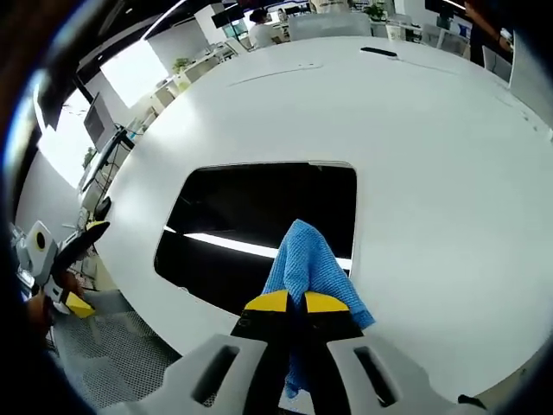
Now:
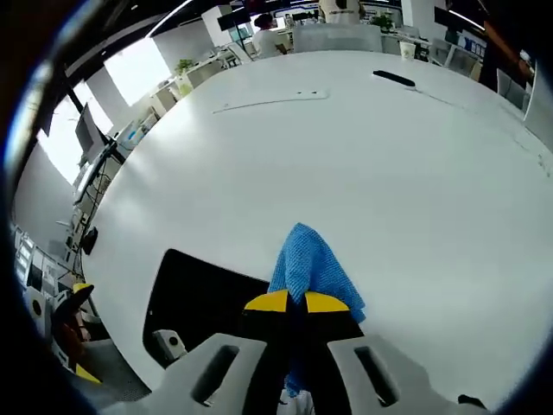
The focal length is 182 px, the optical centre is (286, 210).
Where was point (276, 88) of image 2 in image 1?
[276, 66]
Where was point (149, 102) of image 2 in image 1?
[148, 102]
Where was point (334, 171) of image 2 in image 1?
[328, 104]
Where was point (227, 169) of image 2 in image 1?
[241, 116]
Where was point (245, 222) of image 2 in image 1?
[259, 141]
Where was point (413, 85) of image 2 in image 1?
[395, 55]
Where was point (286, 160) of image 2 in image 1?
[290, 103]
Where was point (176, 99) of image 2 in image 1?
[175, 96]
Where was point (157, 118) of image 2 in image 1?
[156, 115]
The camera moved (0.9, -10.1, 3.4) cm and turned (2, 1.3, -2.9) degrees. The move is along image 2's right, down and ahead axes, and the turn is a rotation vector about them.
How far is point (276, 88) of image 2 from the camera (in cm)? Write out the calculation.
Match in image 1: (276, 66)
Lens distortion: too large to triangulate
Depth: about 40.2 cm
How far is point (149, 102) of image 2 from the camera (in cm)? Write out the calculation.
Match in image 1: (148, 102)
Lens distortion: too large to triangulate
Depth: about 289.2 cm
